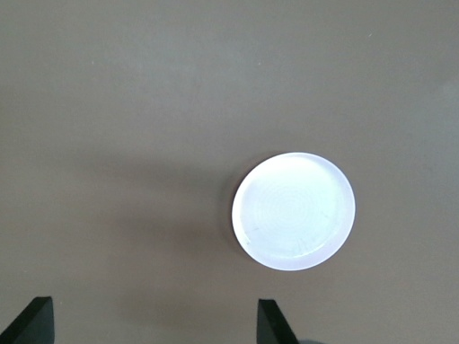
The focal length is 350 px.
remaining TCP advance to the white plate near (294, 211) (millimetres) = 370
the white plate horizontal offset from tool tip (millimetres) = 188 right
